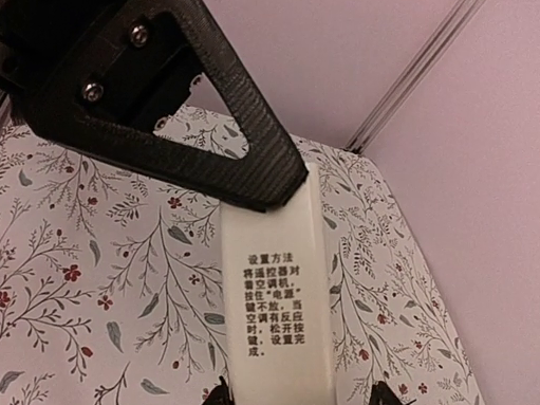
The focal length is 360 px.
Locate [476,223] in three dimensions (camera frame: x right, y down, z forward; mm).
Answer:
(352, 34, 547)

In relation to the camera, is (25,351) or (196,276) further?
(196,276)

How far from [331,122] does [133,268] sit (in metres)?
0.56

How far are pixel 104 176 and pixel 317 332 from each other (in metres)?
0.40

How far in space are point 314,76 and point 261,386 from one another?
671 millimetres

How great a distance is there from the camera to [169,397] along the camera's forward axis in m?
0.28

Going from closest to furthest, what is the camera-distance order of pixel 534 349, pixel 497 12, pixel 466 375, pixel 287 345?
pixel 287 345
pixel 534 349
pixel 466 375
pixel 497 12

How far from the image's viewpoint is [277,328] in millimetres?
89

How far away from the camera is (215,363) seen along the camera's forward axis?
328mm

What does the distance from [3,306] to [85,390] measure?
108 millimetres

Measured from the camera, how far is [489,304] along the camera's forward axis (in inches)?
19.50

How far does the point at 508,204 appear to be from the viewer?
0.50 meters

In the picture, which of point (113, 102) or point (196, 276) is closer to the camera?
point (113, 102)

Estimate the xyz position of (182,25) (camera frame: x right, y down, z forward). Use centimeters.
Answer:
(-2.5, -4.9, 9.0)

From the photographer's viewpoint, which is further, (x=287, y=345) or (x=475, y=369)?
(x=475, y=369)

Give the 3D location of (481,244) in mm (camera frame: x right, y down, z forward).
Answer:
(354, 70, 531)

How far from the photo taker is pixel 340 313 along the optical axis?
44.7 cm

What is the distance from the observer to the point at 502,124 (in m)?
0.52

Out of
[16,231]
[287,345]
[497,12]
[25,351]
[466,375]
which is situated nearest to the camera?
[287,345]

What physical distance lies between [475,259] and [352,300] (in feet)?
0.81

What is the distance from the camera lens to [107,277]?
1.102 ft

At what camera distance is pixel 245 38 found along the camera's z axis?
0.59 metres

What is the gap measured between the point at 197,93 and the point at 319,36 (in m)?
0.25
